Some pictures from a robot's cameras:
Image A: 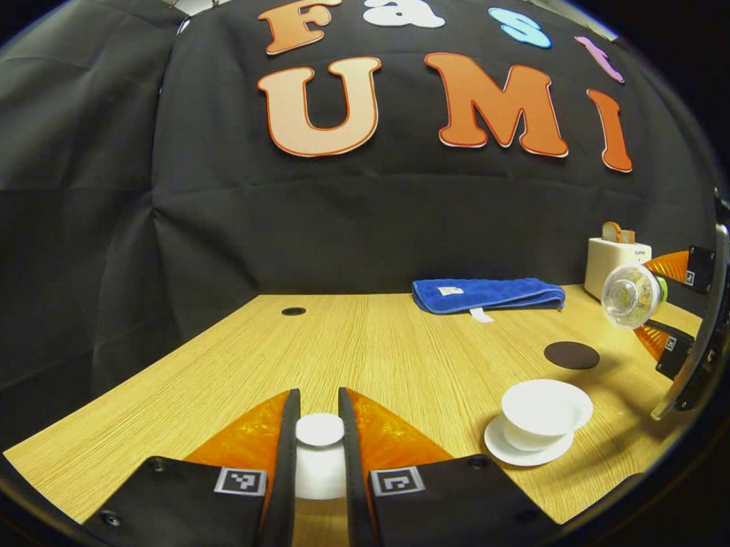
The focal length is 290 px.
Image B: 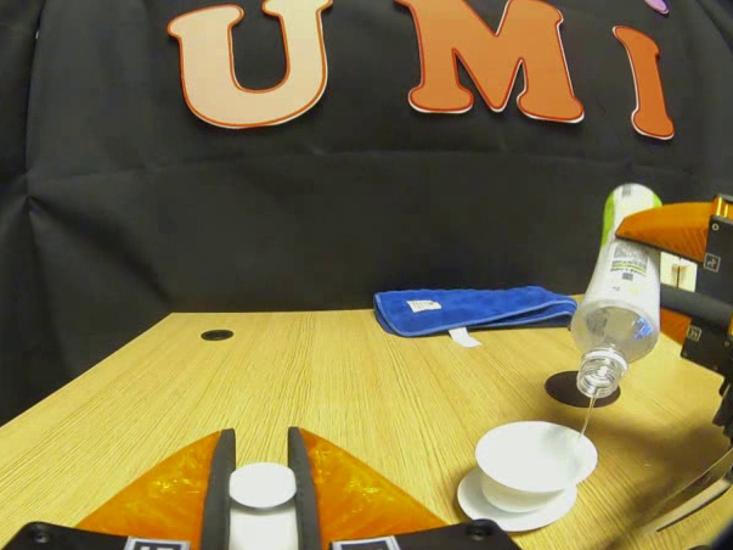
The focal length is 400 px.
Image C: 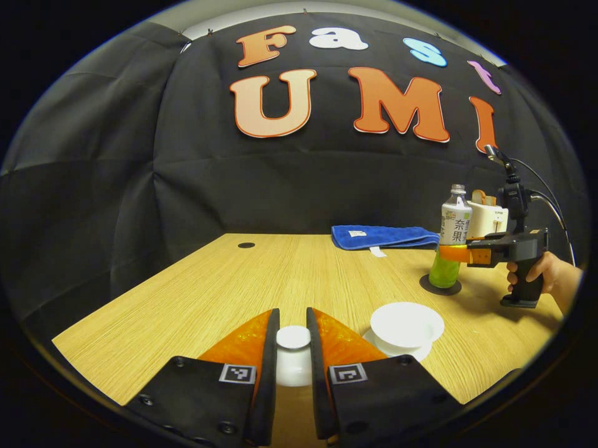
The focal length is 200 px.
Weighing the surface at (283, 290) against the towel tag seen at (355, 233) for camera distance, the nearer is the surface at (283, 290).
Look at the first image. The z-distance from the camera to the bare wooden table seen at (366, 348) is 17.6in.
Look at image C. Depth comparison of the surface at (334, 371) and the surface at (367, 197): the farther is the surface at (367, 197).
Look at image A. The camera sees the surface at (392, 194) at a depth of 25.4in.
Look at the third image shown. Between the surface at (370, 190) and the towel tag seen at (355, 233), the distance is 7.0in.
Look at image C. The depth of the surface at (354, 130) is 22.6in.
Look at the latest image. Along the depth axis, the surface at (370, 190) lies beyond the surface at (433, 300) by 14.4in.
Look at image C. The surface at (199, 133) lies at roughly 23.2in from the camera.
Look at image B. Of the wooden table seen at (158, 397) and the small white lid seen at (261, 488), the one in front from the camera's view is the small white lid.
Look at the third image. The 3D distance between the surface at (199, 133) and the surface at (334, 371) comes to 30.9in.
